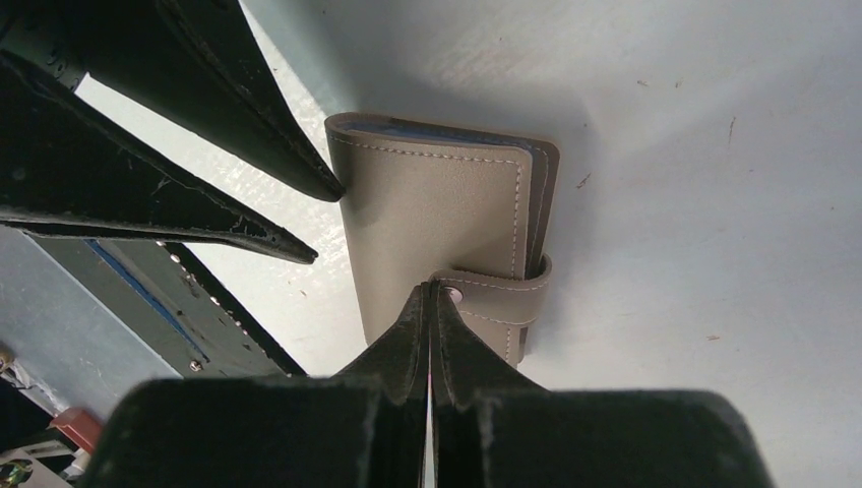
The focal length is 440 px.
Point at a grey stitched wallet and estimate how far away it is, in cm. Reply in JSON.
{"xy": [447, 200], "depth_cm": 13.4}
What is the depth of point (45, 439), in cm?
63.5
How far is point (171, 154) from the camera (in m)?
0.20
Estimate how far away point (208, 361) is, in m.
0.31
